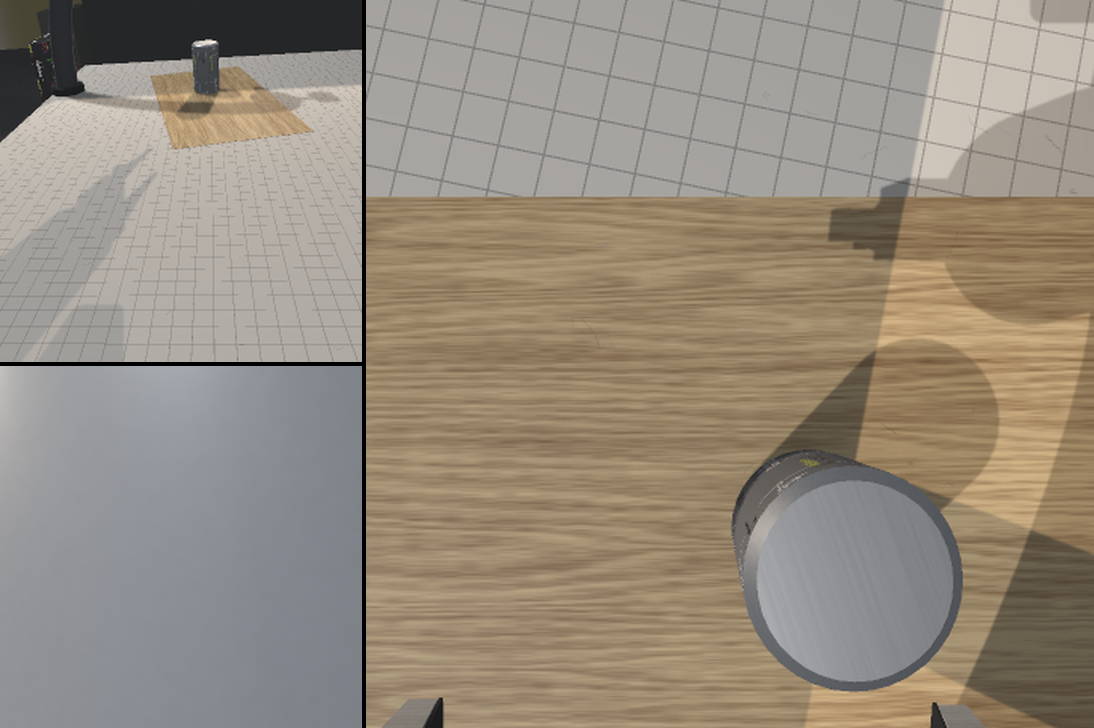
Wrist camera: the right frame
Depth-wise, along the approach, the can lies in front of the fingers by 0.14 m.
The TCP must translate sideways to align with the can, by 0.04 m to the right.
